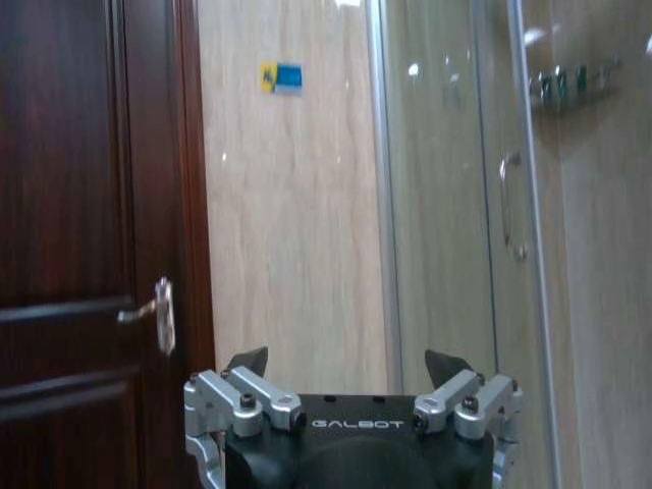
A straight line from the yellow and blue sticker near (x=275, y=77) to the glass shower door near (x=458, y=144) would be 20.2 inches long.
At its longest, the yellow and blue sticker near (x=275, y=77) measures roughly 4.6 inches.
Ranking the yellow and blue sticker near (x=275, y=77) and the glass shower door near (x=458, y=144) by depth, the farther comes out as the yellow and blue sticker.
